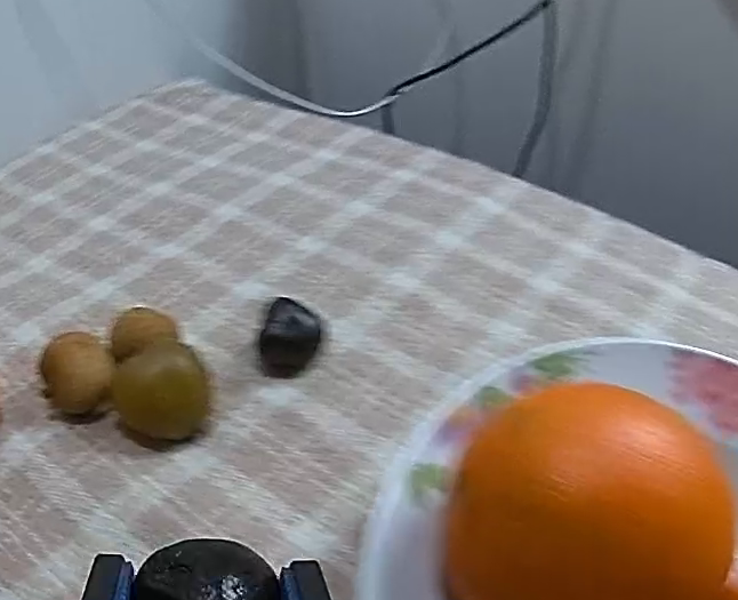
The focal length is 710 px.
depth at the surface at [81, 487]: 19.9 cm
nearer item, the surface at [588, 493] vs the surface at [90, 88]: the surface at [588, 493]
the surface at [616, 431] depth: 13.6 cm
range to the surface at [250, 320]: 26.9 cm
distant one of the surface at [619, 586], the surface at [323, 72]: the surface at [323, 72]
